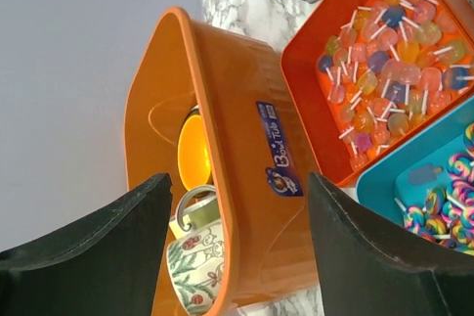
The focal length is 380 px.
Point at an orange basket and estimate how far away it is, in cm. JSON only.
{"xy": [215, 69], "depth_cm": 42.8}
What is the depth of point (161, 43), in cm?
54.8
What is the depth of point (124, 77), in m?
0.673
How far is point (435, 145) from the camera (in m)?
0.332
